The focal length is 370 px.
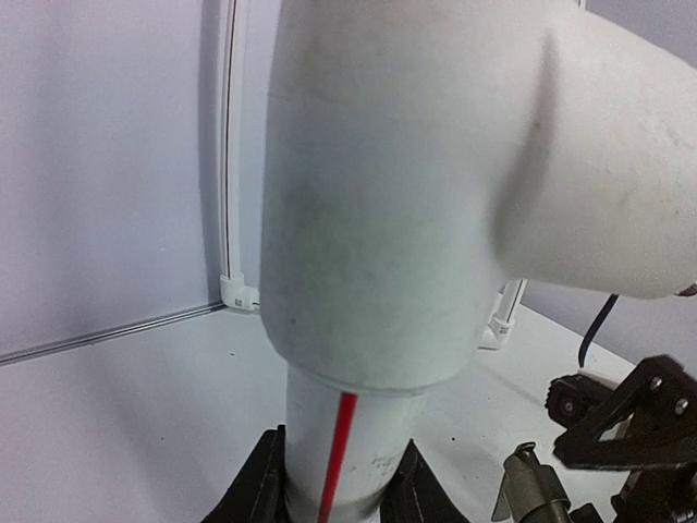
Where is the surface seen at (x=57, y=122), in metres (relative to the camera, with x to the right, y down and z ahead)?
(-0.330, -0.155, 0.328)

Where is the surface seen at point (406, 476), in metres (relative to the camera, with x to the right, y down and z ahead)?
(0.014, 0.046, 0.066)

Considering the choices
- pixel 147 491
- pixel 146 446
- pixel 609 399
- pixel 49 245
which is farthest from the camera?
pixel 49 245

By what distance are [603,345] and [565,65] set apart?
0.648 m

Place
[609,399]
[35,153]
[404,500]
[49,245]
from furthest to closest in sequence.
[49,245]
[35,153]
[609,399]
[404,500]

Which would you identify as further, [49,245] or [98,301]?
[98,301]

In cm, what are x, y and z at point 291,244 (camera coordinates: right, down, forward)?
(-0.7, -0.1, 5.3)

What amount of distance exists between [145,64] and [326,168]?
1.490 ft

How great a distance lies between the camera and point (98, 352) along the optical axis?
0.381 metres

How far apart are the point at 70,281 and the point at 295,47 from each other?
19.75 inches

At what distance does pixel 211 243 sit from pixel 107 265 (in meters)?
0.157

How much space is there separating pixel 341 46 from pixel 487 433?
398mm

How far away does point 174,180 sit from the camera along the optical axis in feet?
1.483

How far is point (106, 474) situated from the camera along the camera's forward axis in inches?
9.54

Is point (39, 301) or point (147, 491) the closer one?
point (147, 491)

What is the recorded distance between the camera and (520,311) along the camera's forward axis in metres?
0.577

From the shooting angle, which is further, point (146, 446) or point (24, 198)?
point (24, 198)

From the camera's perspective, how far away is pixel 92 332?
16.99 inches

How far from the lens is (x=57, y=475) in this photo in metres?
0.223

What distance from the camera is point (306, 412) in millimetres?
62

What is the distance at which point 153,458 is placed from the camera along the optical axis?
27.2 cm

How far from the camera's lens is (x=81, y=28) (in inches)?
11.87

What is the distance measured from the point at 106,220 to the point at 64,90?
0.568ft
